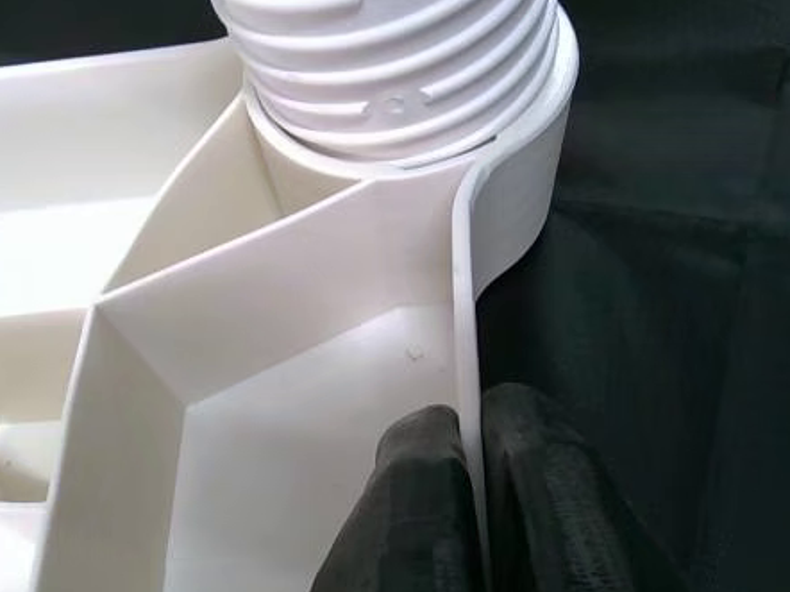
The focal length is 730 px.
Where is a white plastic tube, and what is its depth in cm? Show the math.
Location: (397, 59)
Opposite edges: (243, 61), (553, 61)
Size in the image = 553 - 243 = 310 px
Actual size ≈ 5.0 cm
Depth = focal length · actual size / size in the image = 730 · 5.0 / 310 = 11.8 cm
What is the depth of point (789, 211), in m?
0.154
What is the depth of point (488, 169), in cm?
12.2
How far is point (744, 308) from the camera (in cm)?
14.4
